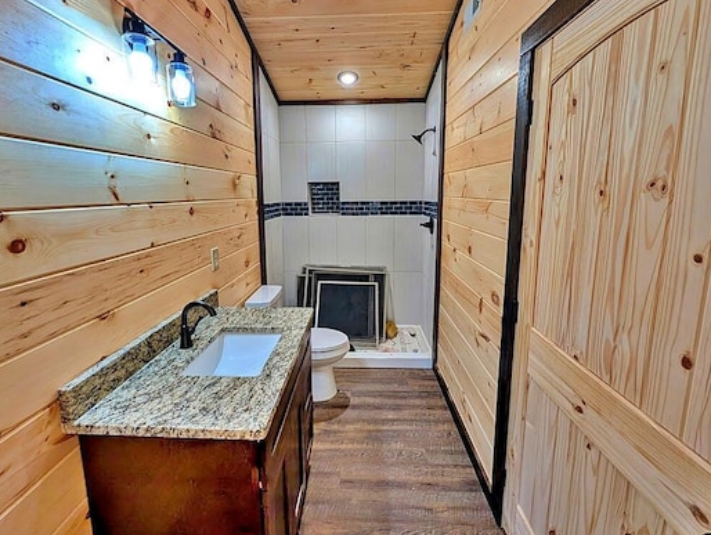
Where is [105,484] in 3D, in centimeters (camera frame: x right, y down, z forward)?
(-68, 58, 99)

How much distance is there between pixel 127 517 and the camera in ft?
3.35

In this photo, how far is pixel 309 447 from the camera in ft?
6.28

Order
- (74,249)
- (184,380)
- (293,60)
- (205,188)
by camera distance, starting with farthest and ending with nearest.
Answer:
(293,60) > (205,188) > (184,380) > (74,249)

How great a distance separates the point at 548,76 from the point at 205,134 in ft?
4.83

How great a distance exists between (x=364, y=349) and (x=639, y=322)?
2476 mm

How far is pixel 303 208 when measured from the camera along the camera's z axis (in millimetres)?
3476

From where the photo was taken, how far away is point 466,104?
6.51 feet

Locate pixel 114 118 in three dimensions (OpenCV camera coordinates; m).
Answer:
(-0.75, -0.46, 1.06)

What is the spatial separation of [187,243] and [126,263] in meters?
0.41

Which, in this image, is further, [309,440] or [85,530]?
[309,440]

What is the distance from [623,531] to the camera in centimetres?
91

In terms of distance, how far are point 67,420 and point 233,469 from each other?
0.43 m

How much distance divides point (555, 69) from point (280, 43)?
1.95 meters

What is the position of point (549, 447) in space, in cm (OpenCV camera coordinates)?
(63, 58, 122)

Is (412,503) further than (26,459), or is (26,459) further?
(412,503)

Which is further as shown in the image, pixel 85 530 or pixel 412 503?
pixel 412 503

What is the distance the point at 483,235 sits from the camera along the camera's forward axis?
1.75 metres

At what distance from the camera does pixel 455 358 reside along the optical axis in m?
2.35

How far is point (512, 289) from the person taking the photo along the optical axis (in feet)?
4.66

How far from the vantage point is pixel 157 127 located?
4.26 ft

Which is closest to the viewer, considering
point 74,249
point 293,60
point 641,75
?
point 641,75

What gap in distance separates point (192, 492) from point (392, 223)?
2814 mm
